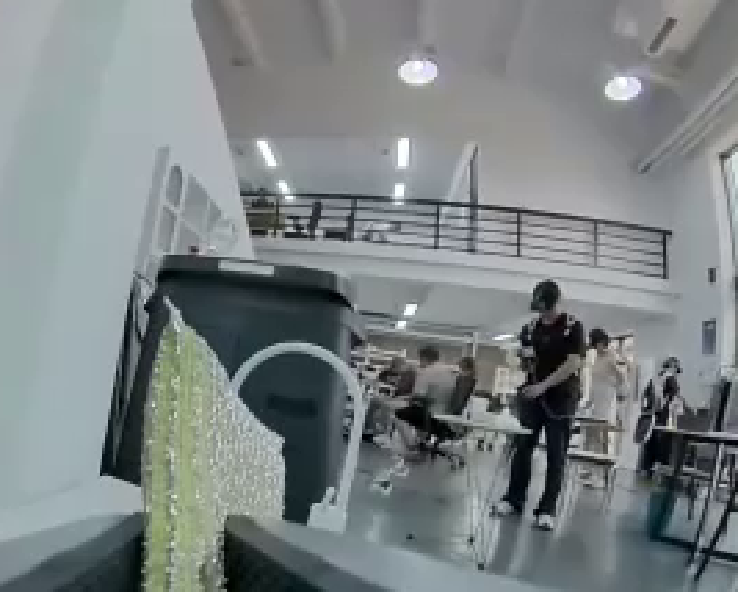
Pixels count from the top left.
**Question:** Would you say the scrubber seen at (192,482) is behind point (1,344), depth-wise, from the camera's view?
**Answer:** no

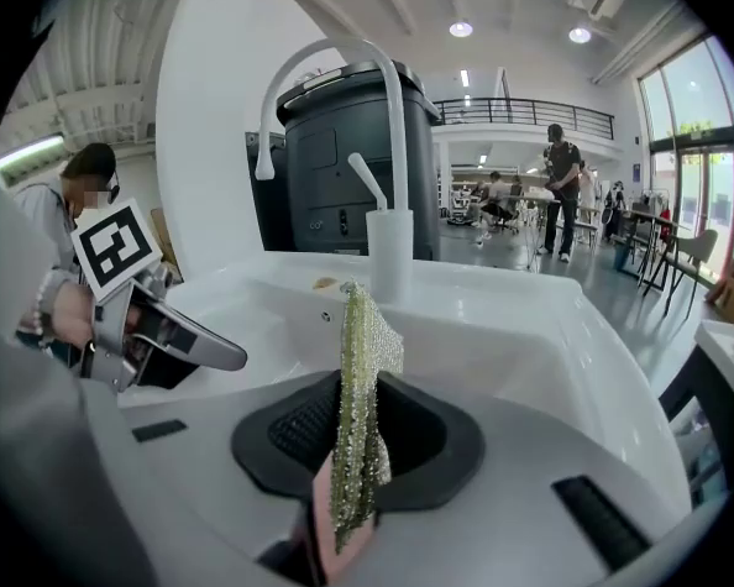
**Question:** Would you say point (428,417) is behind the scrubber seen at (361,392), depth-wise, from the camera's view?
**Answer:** no

